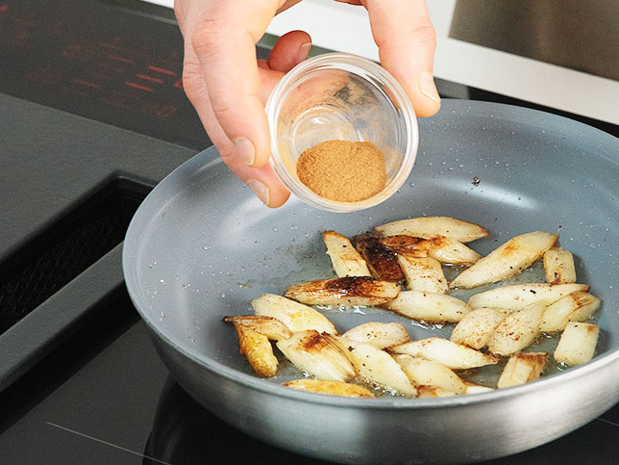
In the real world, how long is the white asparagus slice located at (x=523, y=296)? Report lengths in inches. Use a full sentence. Based on the photo, the length of the white asparagus slice located at (x=523, y=296) is estimated at 2.4 inches.
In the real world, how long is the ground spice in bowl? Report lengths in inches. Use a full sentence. Based on the photo, the length of the ground spice in bowl is estimated at 1.8 inches.
